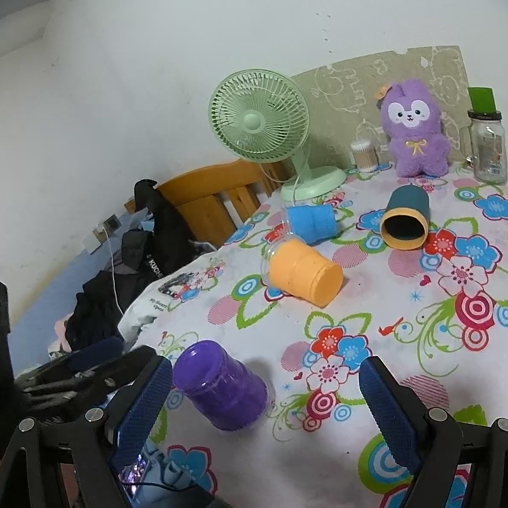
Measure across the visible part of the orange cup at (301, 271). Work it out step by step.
Physical size ~ 6.0 cm
Edges: (292, 295), (312, 248)
Size in the image = sqrt((312 - 292)**2 + (295 - 248)**2) = 51 px
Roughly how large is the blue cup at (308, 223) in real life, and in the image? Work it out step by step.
Physical size ~ 7.0 cm
Edges: (290, 228), (335, 218)
Size in the image = sqrt((335 - 290)**2 + (228 - 218)**2) = 46 px
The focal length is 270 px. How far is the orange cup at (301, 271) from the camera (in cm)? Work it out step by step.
Distance from the camera = focal length * physical size / size in the image = 270 * 6.0 / 51 = 31.8 cm
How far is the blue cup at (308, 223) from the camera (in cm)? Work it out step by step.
Distance from the camera = focal length * physical size / size in the image = 270 * 7.0 / 46 = 41.1 cm
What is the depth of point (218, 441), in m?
0.229
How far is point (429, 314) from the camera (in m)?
0.236
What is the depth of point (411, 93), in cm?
37.7
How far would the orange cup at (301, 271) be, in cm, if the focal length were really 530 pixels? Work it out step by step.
Distance from the camera = focal length * physical size / size in the image = 530 * 6.0 / 51 = 62.4 cm
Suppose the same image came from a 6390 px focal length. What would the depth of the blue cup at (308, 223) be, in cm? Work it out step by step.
Distance from the camera = focal length * physical size / size in the image = 6390 * 7.0 / 46 = 972.4 cm
